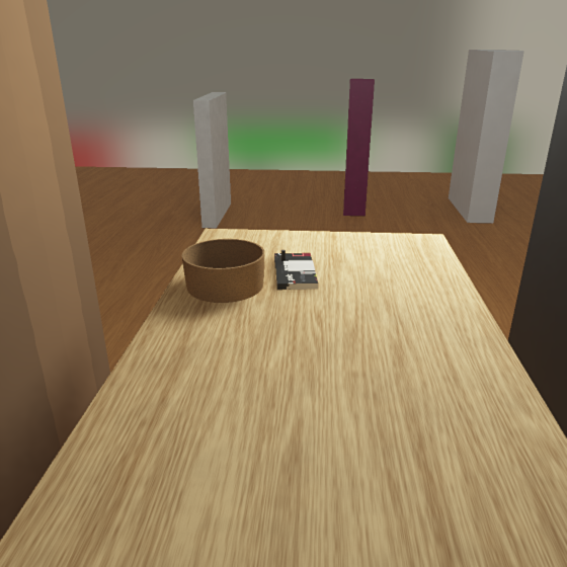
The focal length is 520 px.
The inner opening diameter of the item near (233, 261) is 5 inches.
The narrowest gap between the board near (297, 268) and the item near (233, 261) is 1 inch.
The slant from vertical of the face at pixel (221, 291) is 4°.
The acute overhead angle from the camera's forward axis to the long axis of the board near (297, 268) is 3°.
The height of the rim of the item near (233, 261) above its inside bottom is 2 inches.
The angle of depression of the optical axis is 25°.
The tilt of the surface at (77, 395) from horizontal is 90°.
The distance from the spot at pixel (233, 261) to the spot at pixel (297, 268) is 5 inches.
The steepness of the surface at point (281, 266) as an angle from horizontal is 0°.
